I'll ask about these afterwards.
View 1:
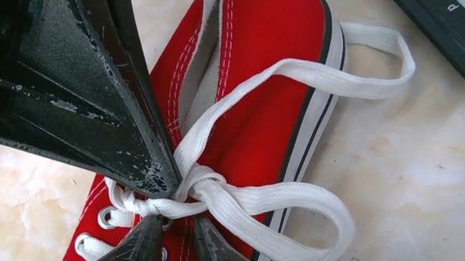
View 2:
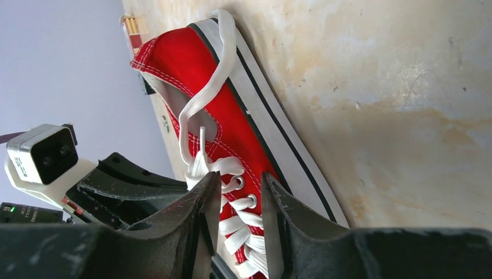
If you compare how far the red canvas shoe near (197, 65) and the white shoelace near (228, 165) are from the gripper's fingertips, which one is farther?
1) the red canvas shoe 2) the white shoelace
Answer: 1)
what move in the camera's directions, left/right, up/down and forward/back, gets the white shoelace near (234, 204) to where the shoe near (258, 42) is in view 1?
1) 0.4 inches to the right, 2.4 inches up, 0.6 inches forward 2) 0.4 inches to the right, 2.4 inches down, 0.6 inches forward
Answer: 1)
